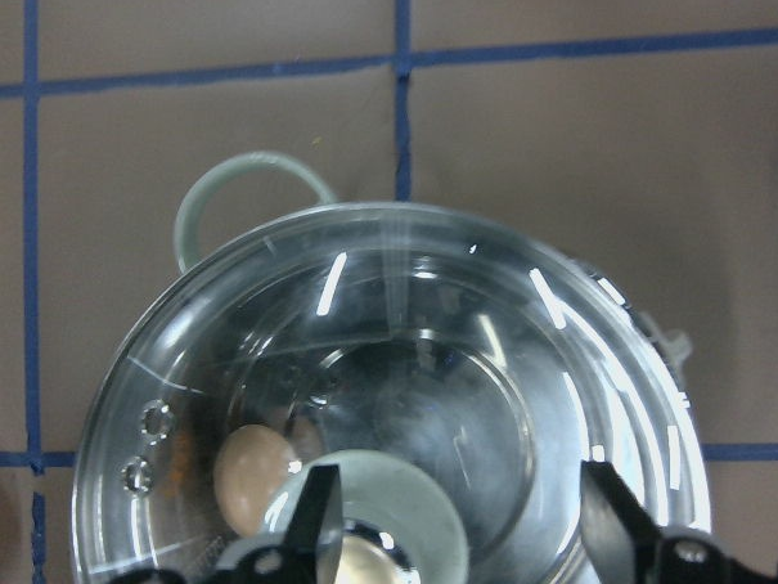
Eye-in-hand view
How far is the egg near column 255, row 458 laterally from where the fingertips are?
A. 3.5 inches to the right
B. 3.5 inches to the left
B
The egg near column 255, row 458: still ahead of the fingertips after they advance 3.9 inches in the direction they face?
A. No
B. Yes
B
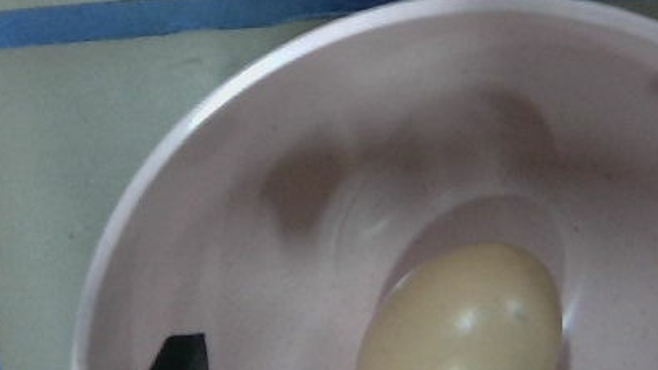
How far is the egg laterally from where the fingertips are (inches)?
0.2 inches to the right
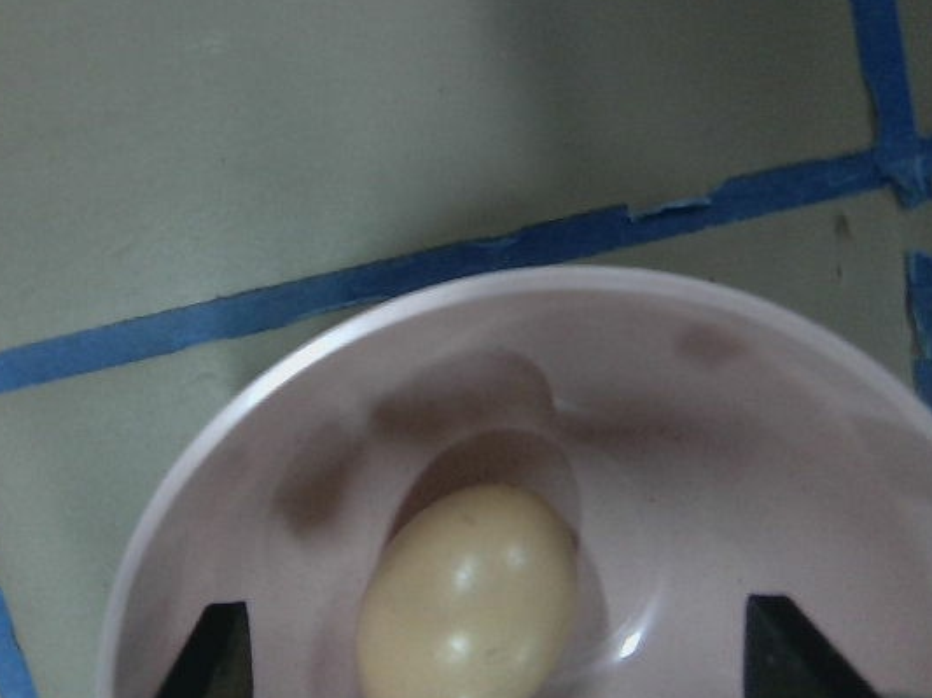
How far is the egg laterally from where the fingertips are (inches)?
0.2 inches to the left
